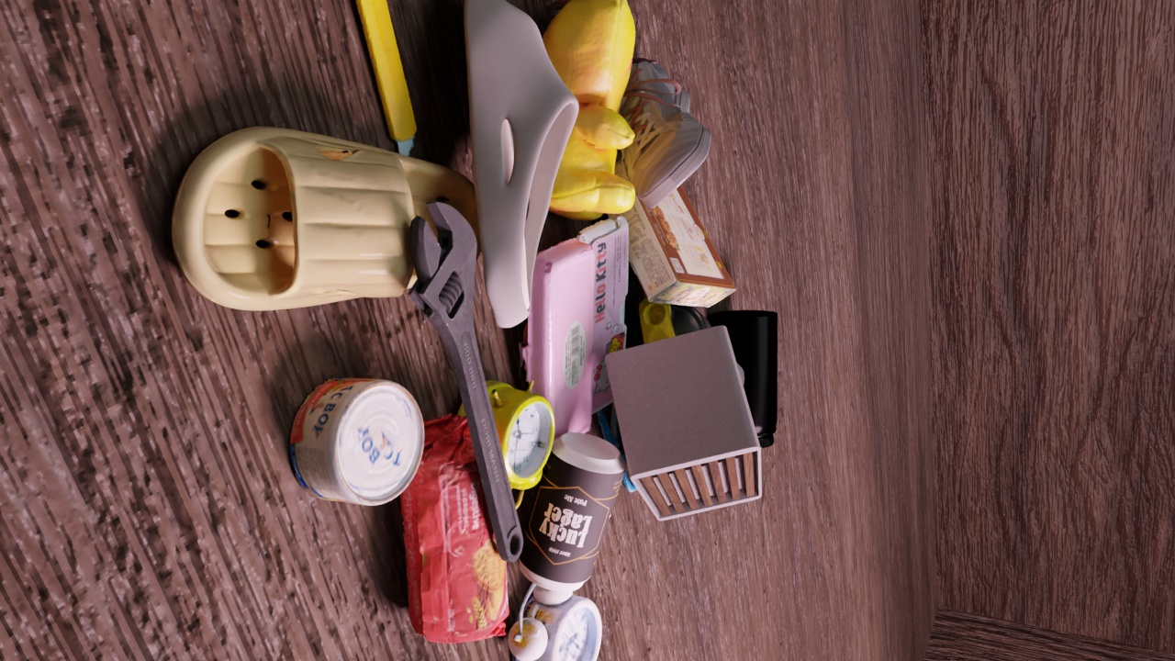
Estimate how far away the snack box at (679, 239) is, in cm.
88.9
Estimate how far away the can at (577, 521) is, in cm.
75.6
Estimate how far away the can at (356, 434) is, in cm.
57.4
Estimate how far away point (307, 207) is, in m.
0.52
